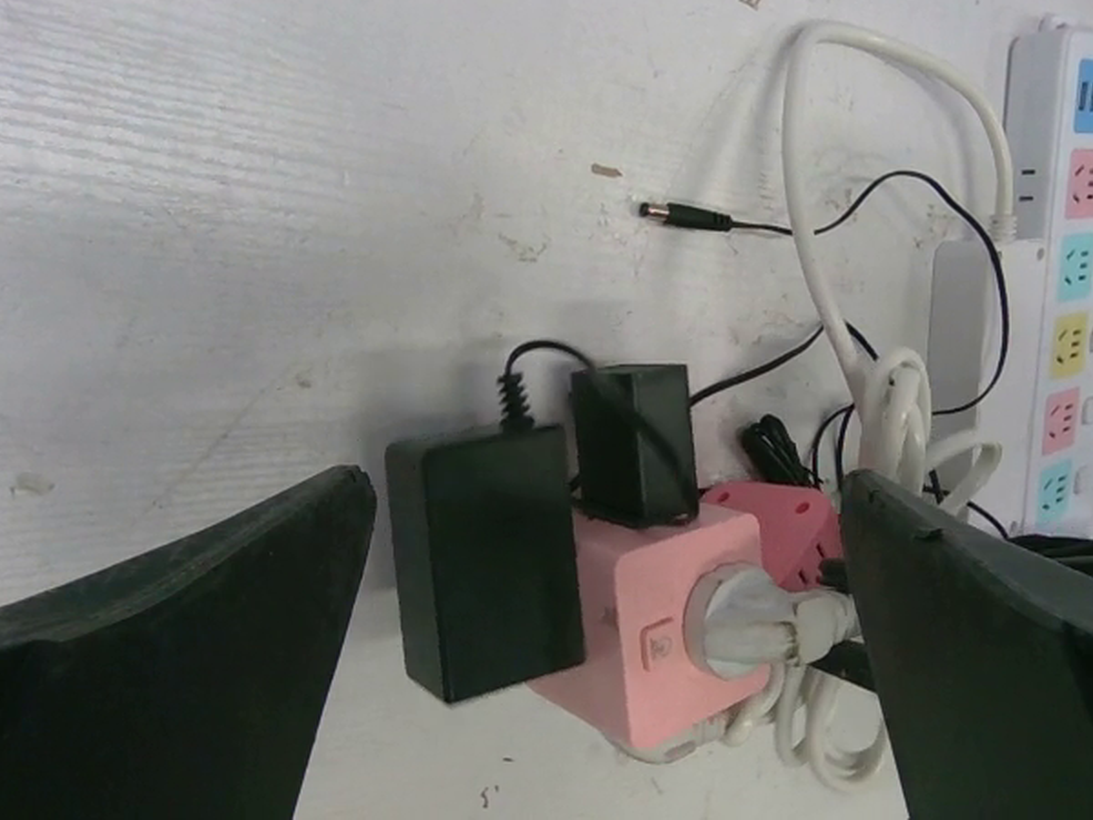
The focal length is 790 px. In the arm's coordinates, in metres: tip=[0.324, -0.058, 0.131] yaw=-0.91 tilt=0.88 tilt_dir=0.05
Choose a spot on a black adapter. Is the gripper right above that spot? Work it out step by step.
Black adapter: pixel (476, 481)
Where the gripper would land: (394, 379)
Gap right in the image: about 0.005 m
Gap up in the image: about -0.021 m
Image right, in the arm's axes = (cos(yaw), sin(yaw)) = (cos(-0.91), sin(-0.91)) = (0.614, -0.790)
Image up, in the arm's axes = (-sin(yaw), cos(yaw)) = (0.790, 0.614)
Move = gap right * image right + gap up * image up = 0.005 * (0.614, -0.790) + (-0.021) * (0.790, 0.614) = (-0.014, -0.017) m
Target = tip + move = (0.324, -0.058) + (-0.014, -0.017) = (0.310, -0.075) m
Distance to move = sqrt((-0.014)^2 + (-0.017)^2) = 0.022 m
Lined up (within 0.02 m)? 0.022 >= 0.02, so no
